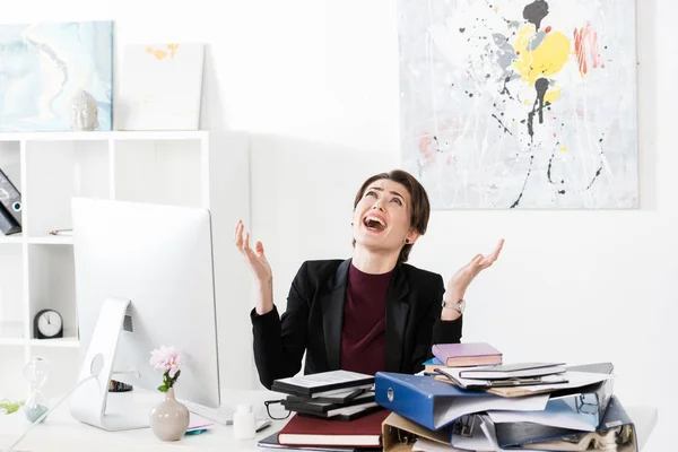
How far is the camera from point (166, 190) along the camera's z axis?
13.2ft

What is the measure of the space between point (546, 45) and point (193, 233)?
2.03m

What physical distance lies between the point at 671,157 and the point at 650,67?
346mm

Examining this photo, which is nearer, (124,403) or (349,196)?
(124,403)

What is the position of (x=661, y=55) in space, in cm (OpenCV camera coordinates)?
(120, -63, 346)

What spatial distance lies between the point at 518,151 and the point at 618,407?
6.06 feet

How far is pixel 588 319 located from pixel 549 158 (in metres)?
0.64

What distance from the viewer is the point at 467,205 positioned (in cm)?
367

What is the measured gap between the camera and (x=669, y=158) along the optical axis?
3.46m

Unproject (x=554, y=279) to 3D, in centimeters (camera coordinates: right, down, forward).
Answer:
(84, 21, 363)

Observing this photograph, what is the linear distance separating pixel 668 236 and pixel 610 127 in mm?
462

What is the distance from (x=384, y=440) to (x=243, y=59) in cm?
243

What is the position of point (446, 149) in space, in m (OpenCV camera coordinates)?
(0.43, -0.30, 3.69)

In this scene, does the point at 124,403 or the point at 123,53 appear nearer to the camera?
the point at 124,403

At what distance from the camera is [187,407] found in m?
2.28

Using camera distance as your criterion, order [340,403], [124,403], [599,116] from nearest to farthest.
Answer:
[340,403] < [124,403] < [599,116]

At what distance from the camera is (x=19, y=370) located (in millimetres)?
4203

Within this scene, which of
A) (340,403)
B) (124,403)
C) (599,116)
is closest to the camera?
(340,403)

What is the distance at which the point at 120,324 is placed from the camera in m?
2.17

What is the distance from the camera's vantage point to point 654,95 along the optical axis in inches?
137

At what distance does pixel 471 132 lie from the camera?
3.66m

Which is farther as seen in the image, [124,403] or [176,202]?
[176,202]

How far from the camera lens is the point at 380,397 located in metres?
1.99
